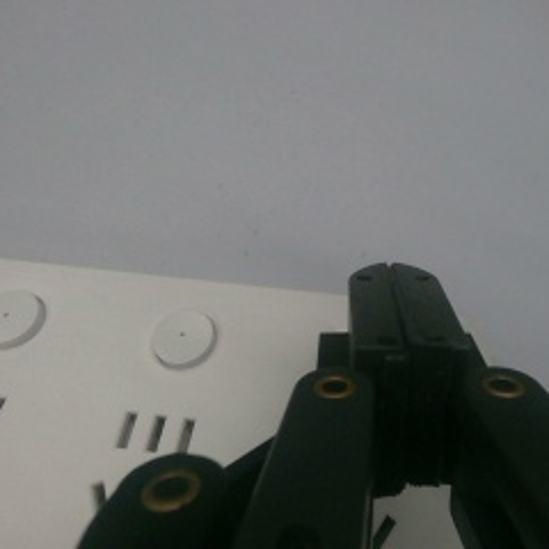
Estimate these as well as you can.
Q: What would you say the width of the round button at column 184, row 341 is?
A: I'd put it at 1.5 cm.
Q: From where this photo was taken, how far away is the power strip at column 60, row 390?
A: Roughly 10.8 cm from the viewpoint.
